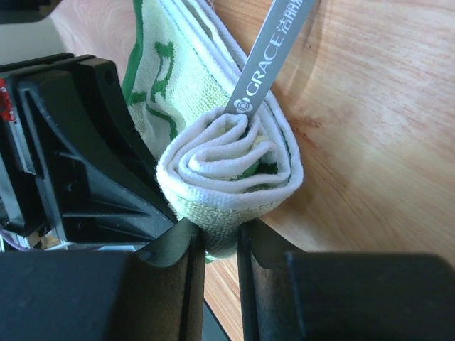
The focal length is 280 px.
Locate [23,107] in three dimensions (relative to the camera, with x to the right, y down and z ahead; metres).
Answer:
(-0.089, -0.027, 0.121)

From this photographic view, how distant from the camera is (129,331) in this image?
4.0 cm

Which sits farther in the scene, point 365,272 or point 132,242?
point 132,242

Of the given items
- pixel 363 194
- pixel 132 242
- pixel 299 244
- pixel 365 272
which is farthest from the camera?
pixel 132 242

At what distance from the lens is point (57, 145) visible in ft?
0.452

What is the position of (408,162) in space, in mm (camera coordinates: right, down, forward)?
(57, -2, 84)

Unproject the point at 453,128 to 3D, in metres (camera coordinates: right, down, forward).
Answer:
(0.061, -0.011, 0.073)

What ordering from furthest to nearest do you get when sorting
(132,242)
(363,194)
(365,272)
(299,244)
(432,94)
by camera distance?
(132,242), (299,244), (363,194), (432,94), (365,272)

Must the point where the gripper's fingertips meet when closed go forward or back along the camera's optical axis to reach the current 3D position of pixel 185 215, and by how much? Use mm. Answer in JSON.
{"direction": "back", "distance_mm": 40}

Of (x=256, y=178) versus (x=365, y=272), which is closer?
(x=365, y=272)

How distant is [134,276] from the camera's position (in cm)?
4.2

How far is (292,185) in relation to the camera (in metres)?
0.106

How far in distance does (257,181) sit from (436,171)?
5.5 centimetres

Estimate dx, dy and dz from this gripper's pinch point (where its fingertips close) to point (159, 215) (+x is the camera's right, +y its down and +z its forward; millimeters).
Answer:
(-35, 6, 6)

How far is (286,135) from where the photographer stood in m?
0.115

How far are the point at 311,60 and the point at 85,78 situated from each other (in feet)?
0.386

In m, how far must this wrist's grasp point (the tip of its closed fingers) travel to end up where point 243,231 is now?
0.047

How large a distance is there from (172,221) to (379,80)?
12.1 cm

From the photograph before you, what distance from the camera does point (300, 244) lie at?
0.132 meters

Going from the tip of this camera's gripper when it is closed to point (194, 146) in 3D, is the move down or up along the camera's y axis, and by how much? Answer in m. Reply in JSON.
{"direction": "up", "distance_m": 0.029}

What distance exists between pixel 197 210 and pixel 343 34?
0.256 feet

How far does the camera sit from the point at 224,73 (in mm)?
125

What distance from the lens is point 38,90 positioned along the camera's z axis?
0.116 m

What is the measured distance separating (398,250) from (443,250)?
13 millimetres

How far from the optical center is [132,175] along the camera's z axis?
15.5 centimetres

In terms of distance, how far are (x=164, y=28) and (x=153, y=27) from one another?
0.011m
